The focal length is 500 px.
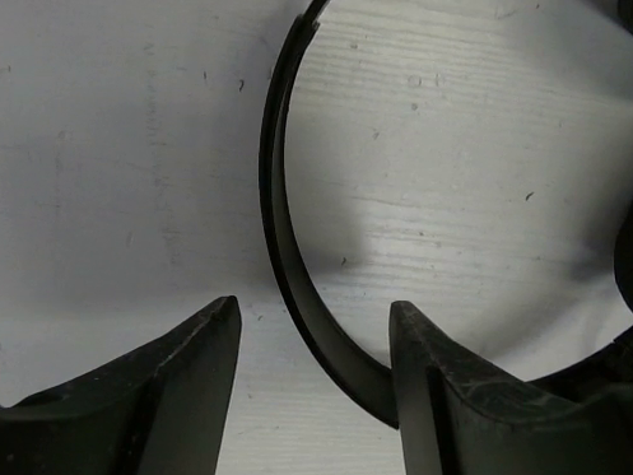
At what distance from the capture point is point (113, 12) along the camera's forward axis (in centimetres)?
13.0

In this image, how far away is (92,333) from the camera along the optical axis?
0.534 feet

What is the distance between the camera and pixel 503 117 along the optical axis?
0.157 metres

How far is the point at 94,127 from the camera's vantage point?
0.460 feet

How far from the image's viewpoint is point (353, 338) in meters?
0.179

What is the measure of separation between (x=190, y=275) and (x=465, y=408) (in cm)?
11.1

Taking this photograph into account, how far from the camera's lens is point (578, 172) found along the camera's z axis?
0.551 feet

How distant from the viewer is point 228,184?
0.497ft

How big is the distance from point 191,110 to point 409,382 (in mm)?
94

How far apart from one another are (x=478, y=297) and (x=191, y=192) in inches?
4.21

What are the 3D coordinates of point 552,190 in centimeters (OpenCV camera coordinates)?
(8.1, -1.6, 16.9)

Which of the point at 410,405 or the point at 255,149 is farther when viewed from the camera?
the point at 255,149

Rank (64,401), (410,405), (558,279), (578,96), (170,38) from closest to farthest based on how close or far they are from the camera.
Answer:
(64,401) → (410,405) → (170,38) → (578,96) → (558,279)

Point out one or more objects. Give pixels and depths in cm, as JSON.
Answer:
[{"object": "headband", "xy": [275, 187], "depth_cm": 15.2}]

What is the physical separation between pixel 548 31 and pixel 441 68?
3.5cm

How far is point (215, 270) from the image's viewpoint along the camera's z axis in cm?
16.1

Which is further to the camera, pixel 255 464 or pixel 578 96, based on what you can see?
pixel 255 464

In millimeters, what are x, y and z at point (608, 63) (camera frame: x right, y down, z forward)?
(92, -55, 155)
